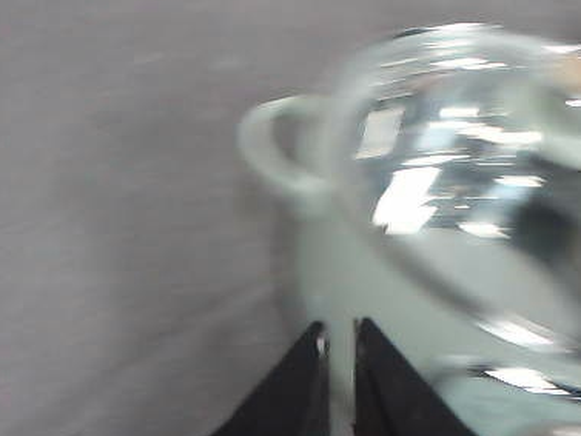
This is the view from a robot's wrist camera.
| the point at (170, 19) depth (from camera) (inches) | 25 |
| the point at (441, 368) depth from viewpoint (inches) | 12 |
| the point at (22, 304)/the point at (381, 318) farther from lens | point at (22, 304) |
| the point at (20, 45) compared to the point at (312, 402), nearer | point at (312, 402) |
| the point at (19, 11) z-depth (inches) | 24 |
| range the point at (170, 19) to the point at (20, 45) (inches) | 5 |
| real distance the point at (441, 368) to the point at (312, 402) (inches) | 9 |
